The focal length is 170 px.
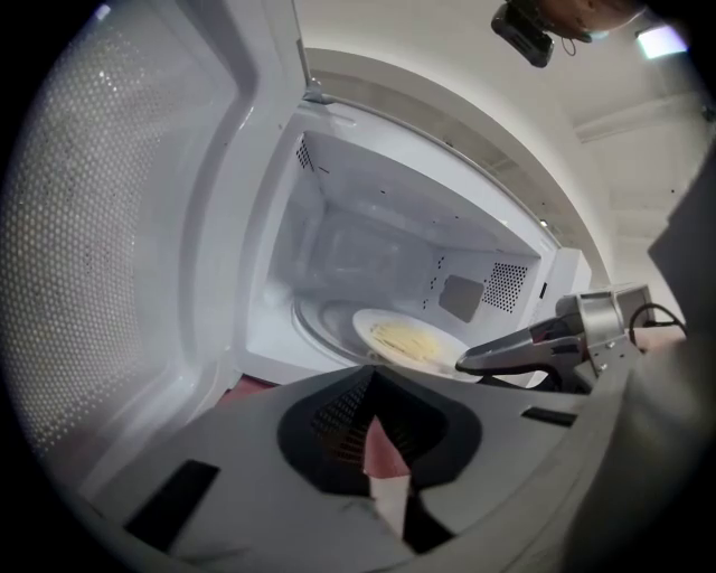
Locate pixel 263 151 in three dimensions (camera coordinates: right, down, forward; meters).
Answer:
(-0.059, -0.077, 0.074)

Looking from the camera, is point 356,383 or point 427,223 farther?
point 427,223

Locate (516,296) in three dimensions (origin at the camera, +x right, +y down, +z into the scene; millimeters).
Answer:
(196, 15, 178)

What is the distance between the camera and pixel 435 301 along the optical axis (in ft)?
1.178

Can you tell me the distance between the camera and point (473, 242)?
246 mm

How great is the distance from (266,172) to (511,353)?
21.6 cm

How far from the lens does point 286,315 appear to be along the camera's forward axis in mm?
199

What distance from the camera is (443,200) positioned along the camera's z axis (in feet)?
0.487

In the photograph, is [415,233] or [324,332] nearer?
[324,332]

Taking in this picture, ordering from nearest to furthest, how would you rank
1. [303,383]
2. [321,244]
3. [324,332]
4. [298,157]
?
[303,383]
[298,157]
[324,332]
[321,244]

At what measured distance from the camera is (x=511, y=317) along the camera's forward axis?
17.6 cm

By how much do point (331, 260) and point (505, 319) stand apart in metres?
0.333

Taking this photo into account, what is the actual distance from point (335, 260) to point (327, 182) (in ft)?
0.620

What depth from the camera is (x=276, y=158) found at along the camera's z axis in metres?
0.090

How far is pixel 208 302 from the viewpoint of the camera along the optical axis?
7.5 centimetres

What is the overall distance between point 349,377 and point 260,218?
11.5 cm

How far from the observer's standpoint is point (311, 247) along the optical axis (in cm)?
33.3
